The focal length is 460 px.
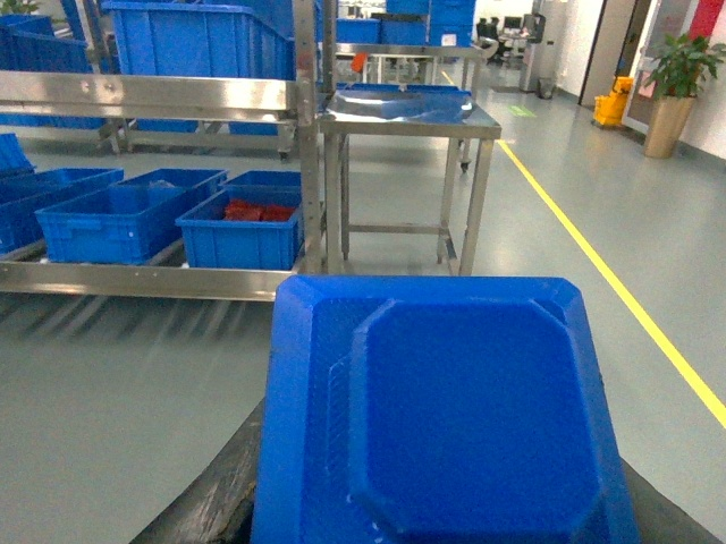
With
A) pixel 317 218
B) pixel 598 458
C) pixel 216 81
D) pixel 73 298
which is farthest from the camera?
pixel 73 298

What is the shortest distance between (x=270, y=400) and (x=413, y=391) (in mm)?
20

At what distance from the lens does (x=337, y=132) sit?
53.99 inches

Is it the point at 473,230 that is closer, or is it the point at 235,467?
the point at 235,467

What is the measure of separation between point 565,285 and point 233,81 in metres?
1.216

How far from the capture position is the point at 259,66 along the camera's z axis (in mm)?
1206

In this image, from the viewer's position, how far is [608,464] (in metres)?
0.062

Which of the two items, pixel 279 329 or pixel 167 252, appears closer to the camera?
pixel 279 329

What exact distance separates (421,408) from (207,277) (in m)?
1.450

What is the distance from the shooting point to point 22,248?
151.6 cm

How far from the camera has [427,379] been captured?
6.3cm

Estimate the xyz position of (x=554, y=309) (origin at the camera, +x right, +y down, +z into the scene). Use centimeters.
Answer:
(2.6, 0.4, 6.7)

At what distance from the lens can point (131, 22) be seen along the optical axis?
1078 millimetres

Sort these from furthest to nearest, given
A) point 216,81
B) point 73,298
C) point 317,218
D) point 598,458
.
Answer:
1. point 73,298
2. point 317,218
3. point 216,81
4. point 598,458

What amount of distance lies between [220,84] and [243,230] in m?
0.420

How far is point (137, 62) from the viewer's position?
111.7cm

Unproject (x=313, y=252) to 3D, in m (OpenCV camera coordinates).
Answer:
(-0.198, -0.103, 1.511)

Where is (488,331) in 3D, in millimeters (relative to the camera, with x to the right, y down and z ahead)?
(16, 7, 65)

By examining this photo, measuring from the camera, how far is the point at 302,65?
3.983ft

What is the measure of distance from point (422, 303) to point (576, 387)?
0.024 metres

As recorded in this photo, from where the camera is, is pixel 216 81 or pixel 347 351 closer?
pixel 347 351

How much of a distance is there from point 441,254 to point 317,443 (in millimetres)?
2234

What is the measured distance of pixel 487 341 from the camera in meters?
0.065
